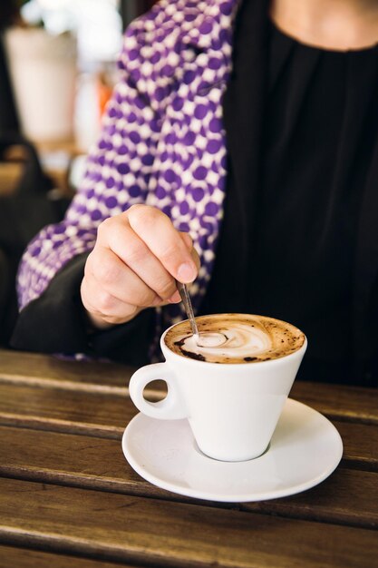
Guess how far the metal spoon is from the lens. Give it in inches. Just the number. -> 27.4
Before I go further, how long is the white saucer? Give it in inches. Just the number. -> 5.6
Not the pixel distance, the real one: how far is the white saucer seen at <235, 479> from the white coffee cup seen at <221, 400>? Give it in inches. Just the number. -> 2.0
